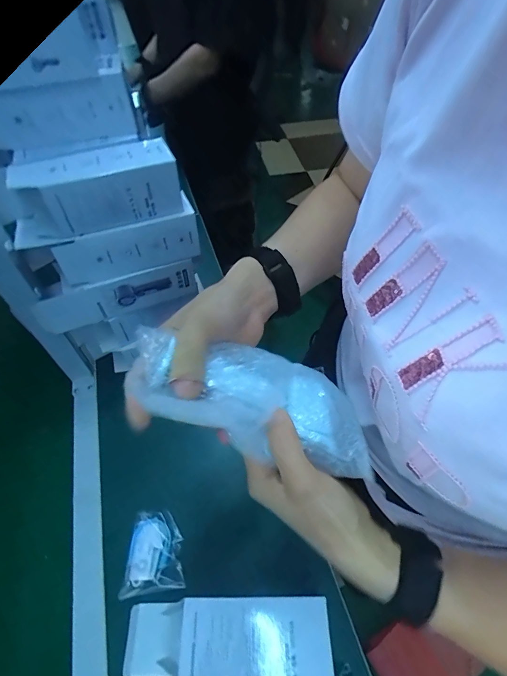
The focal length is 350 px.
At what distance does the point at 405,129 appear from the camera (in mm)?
205

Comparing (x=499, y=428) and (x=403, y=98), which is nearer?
(x=499, y=428)

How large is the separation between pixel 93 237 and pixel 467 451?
45.5 centimetres

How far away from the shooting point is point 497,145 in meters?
0.166

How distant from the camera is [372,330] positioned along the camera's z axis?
0.221 m

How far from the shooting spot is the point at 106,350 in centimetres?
59.7

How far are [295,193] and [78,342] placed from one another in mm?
1592

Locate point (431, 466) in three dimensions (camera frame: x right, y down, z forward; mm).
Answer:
(95, 68, 187)

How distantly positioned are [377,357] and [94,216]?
0.381 metres

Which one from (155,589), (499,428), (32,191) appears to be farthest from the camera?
(155,589)

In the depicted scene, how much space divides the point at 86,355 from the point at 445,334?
1.957 feet

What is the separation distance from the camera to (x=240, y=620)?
391 millimetres

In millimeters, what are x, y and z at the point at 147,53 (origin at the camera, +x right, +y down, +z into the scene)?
(-300, -807, 1001)

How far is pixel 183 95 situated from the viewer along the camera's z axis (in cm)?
100.5

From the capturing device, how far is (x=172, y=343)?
255 millimetres

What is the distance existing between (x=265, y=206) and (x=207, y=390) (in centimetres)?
183.3

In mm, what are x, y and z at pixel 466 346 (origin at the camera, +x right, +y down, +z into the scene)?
(105, 4, 174)

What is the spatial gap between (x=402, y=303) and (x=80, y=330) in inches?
19.60

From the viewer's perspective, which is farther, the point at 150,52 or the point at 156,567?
the point at 150,52

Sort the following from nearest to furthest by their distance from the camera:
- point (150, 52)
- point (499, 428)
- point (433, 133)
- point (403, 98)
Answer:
point (499, 428), point (433, 133), point (403, 98), point (150, 52)

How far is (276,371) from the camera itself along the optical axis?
26.3 cm

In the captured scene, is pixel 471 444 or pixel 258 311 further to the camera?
pixel 258 311

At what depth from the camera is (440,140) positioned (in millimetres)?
183
